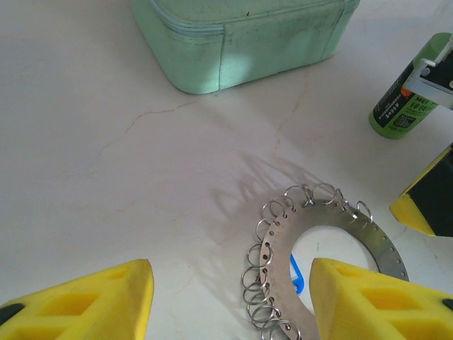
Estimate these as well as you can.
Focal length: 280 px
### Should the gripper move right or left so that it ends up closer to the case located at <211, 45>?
Left.

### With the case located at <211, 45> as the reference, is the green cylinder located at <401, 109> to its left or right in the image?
Right.

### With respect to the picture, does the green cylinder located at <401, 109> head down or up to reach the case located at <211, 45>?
Up.

